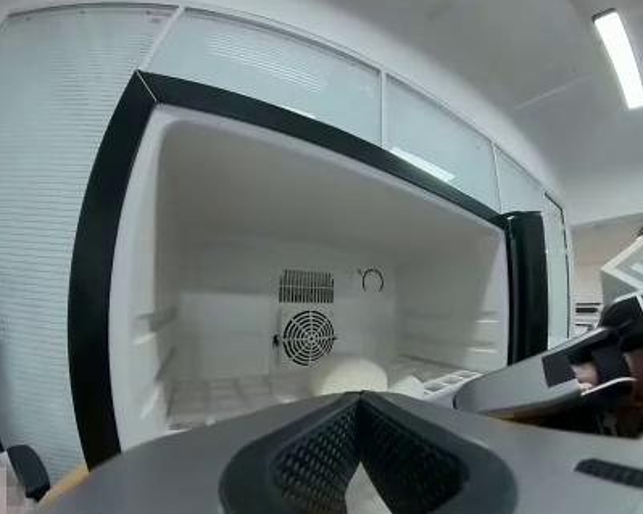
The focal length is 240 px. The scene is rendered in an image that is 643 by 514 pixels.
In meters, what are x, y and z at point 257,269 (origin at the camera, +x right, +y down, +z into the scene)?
(-0.086, 0.017, 0.325)

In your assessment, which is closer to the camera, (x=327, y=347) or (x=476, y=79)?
(x=327, y=347)

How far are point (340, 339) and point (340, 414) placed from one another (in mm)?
287

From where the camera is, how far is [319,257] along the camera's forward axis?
0.37m

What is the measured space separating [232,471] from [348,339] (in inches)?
13.24

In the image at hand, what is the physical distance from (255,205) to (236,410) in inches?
7.15

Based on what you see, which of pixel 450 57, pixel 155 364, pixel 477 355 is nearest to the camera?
pixel 155 364

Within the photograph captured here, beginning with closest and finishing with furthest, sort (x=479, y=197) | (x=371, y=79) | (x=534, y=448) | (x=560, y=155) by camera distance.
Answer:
(x=534, y=448) < (x=371, y=79) < (x=479, y=197) < (x=560, y=155)

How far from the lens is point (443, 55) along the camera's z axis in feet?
5.01

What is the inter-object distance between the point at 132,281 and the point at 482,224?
1.016 ft

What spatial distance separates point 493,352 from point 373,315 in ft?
0.66

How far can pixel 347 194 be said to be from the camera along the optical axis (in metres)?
0.20

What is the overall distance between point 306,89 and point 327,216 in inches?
41.19

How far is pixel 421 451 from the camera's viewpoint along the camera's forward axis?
0.195 ft

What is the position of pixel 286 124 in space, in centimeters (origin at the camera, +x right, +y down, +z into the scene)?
(-2.3, -8.0, 14.1)

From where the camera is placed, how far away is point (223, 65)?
0.87 meters

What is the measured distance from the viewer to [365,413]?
3.55 inches

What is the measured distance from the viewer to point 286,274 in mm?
343

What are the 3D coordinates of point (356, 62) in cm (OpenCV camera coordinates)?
(16.2, -108.4, 114.9)

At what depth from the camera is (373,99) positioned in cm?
113.5

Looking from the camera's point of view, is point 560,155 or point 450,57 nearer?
point 450,57

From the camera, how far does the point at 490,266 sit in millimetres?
270
